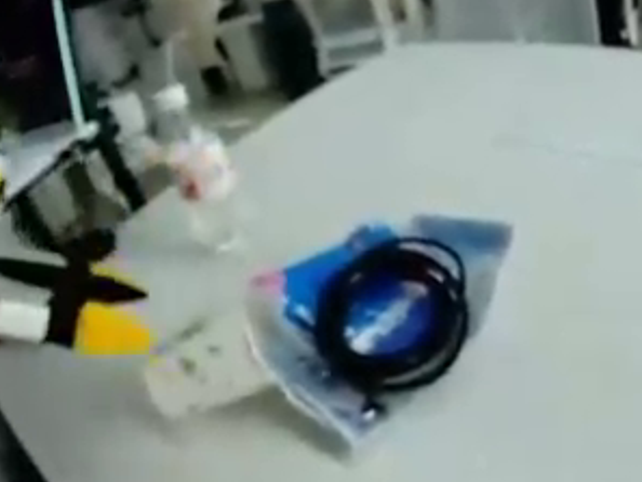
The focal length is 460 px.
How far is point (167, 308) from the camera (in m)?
0.427
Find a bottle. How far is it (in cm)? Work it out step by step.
Position in the image: (197, 156)
Edges: (176, 175), (227, 156)
Size in pixels = sqrt((227 - 176)^2 + (175 - 156)^2) = 54 px
Real size ≈ 5.2 cm
Depth = focal length * real size / size in pixels = 460 * 5.2 / 54 = 44.3 cm
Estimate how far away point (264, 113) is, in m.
3.425
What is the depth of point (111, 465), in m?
0.300
